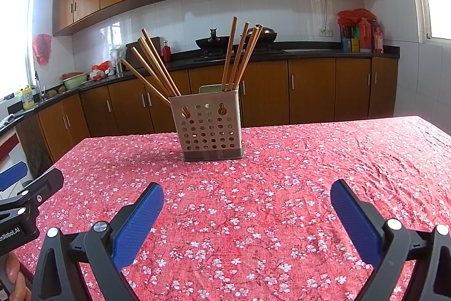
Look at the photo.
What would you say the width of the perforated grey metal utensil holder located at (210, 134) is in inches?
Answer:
5.1
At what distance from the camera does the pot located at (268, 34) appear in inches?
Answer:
61.0
